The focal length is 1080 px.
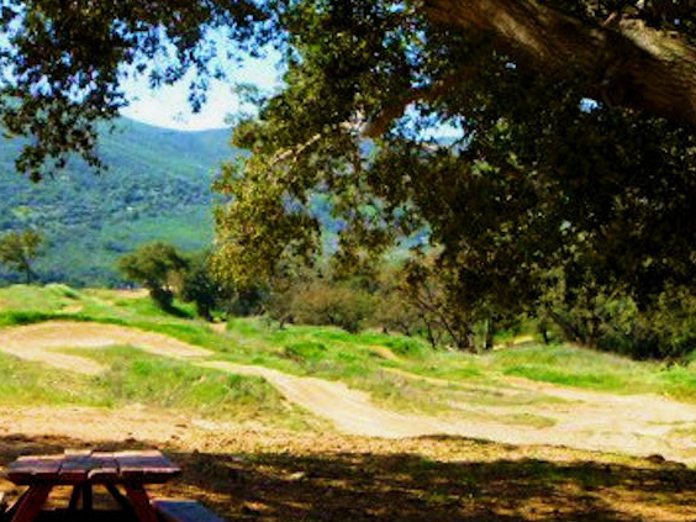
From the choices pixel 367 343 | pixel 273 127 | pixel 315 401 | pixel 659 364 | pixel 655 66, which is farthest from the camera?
pixel 367 343

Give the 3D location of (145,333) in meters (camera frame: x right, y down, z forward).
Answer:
(-7.76, 2.79, 41.46)

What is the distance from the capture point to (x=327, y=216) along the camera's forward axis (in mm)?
14284

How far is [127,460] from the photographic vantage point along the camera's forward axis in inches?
257

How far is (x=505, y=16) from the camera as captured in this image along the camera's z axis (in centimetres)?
691

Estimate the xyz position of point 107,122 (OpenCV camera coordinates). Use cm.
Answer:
(-245, -141, 1113)

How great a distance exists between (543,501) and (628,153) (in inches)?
140

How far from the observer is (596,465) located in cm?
1238

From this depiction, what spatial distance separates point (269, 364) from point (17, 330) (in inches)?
444

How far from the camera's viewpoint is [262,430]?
1682cm

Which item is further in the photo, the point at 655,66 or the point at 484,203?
the point at 484,203

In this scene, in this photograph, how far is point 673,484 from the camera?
11184mm

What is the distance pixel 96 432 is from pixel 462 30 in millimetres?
7306

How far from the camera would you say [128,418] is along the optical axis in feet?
49.8

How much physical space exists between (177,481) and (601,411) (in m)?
19.9

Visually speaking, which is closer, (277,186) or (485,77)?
(485,77)

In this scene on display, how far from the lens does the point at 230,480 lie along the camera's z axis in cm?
1020

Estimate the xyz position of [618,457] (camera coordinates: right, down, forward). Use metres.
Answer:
(3.47, 2.51, 13.79)

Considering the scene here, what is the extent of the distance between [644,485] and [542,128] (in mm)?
4550

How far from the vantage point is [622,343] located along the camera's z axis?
59.0m

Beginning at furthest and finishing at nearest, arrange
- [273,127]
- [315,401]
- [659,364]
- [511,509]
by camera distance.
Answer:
[659,364] → [315,401] → [273,127] → [511,509]

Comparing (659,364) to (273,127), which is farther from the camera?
(659,364)

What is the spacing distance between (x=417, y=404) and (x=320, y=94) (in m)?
16.9
